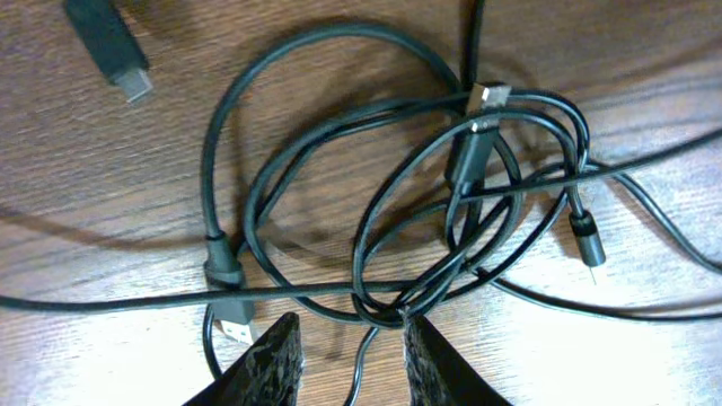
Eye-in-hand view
Q: how far do my fingers have to go to hit the plug at (582,223), each way
A) right: 0.08 metres, then up: 0.01 metres, then forward: 0.05 metres
B) left: 0.08 metres, then up: 0.01 metres, then forward: 0.05 metres
A: A
